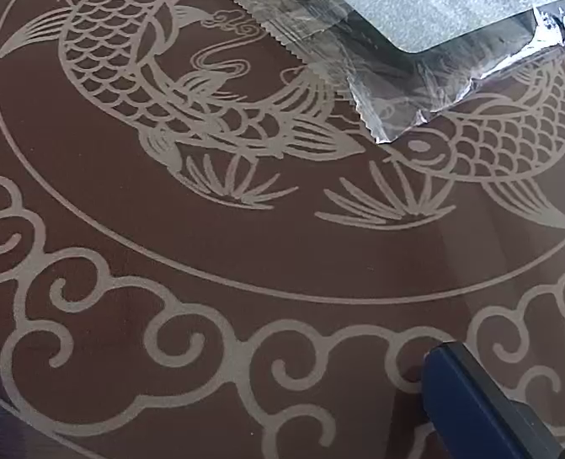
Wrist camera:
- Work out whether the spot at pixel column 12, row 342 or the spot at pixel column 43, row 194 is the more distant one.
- The spot at pixel column 43, row 194
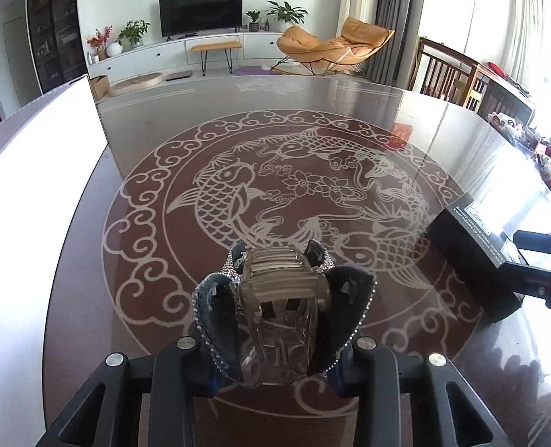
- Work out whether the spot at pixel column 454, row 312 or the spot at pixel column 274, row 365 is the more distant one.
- The spot at pixel column 454, row 312
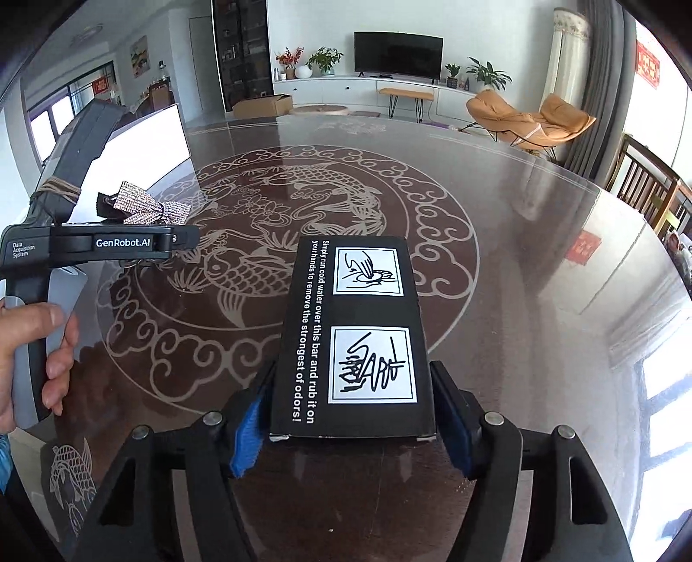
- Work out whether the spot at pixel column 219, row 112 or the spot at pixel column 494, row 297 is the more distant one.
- The spot at pixel column 219, row 112
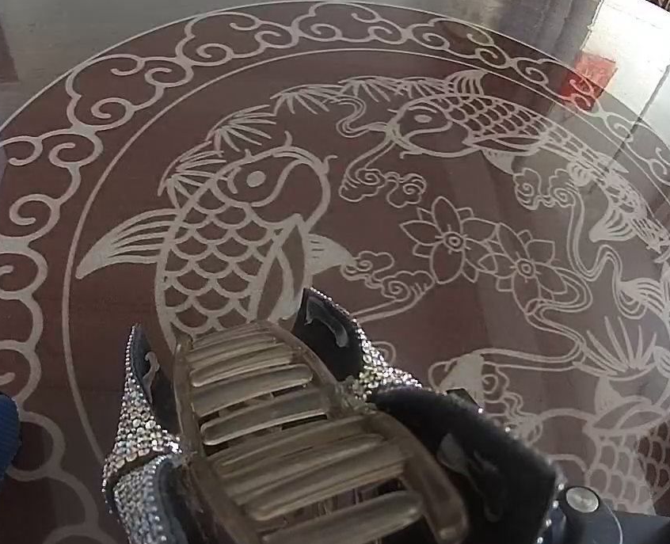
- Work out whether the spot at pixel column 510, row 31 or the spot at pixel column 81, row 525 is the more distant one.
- The spot at pixel column 510, row 31
